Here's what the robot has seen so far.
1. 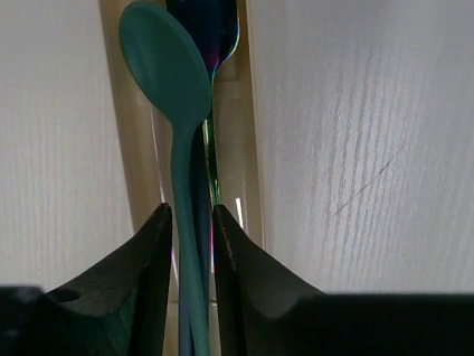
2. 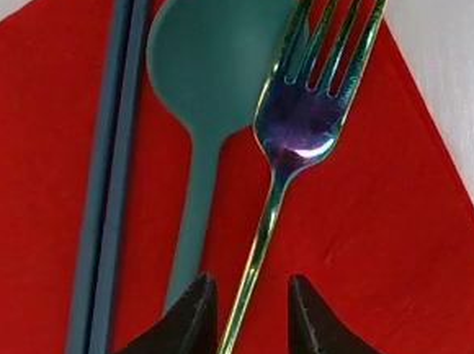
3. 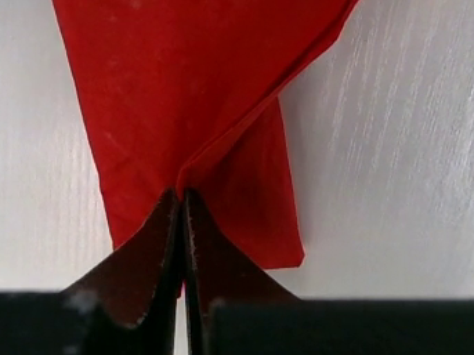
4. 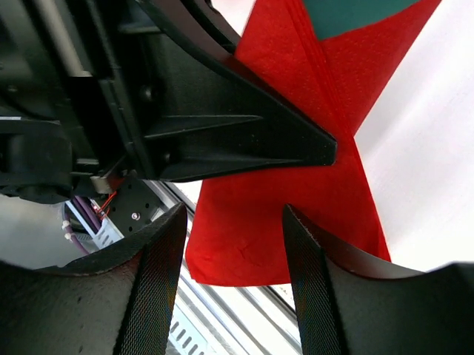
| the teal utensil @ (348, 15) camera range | 8.8 centimetres |
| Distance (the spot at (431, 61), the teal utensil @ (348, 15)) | 24.6 centimetres |
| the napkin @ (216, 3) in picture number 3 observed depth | 13.8 centimetres |
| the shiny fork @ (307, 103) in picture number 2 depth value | 17.0 centimetres |
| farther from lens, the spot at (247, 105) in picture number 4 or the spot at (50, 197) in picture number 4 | the spot at (50, 197) in picture number 4 |
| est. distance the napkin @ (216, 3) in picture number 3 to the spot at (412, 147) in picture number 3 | 6.3 centimetres |
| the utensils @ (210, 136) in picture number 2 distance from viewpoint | 17.9 centimetres |
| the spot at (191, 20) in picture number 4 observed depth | 10.2 centimetres |
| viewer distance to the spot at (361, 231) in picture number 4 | 14.2 centimetres |
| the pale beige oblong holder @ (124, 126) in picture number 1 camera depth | 16.9 centimetres |
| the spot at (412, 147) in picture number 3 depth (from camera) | 14.3 centimetres |
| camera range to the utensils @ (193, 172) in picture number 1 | 15.5 centimetres |
